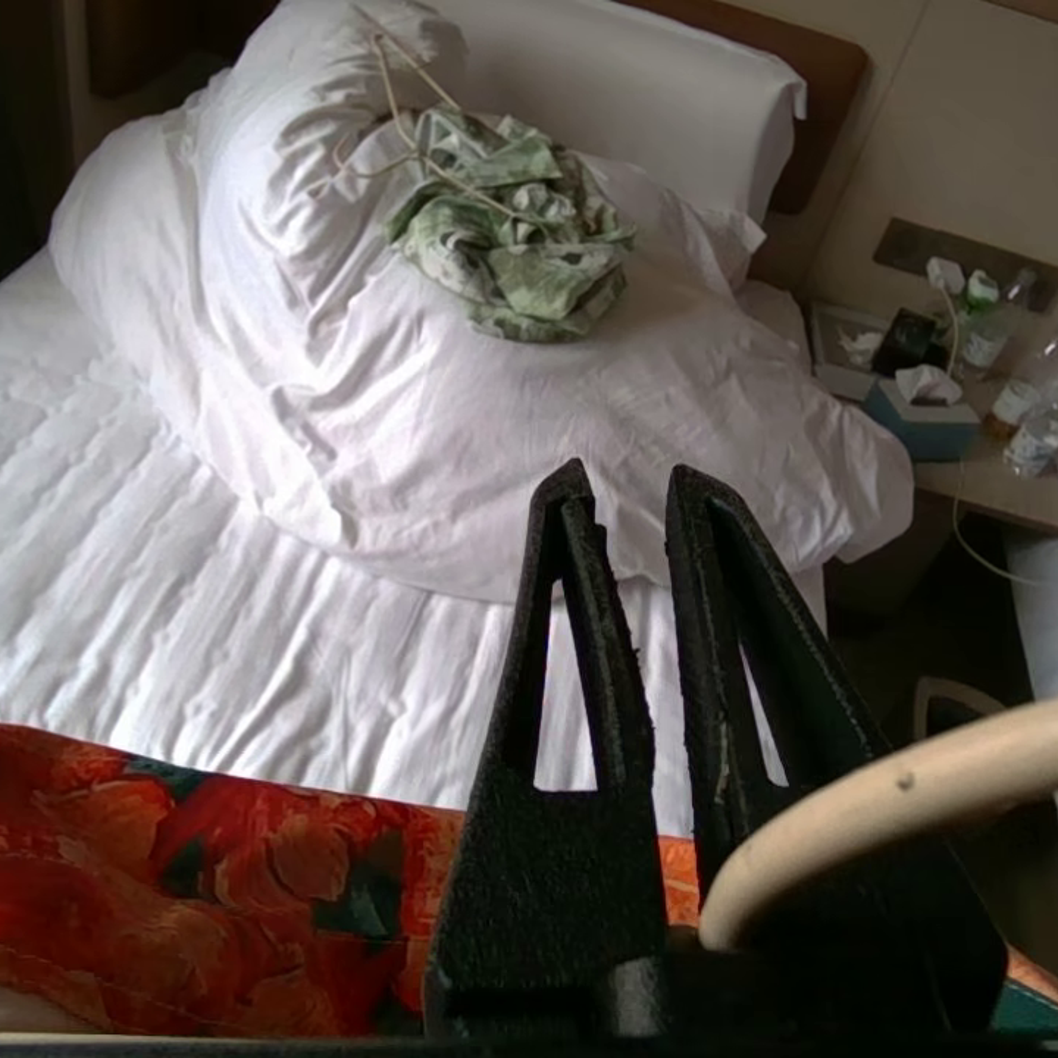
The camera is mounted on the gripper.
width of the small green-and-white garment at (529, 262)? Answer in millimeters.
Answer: About 289 millimeters across.
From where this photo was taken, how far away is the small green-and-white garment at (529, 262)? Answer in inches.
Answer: Roughly 38.5 inches from the viewpoint.
